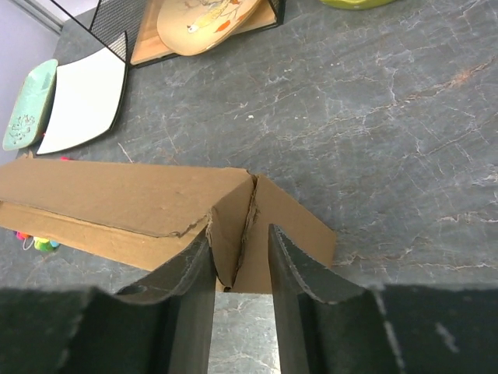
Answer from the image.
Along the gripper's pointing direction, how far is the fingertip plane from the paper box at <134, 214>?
around 0.8 centimetres
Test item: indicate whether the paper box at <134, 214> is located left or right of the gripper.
left
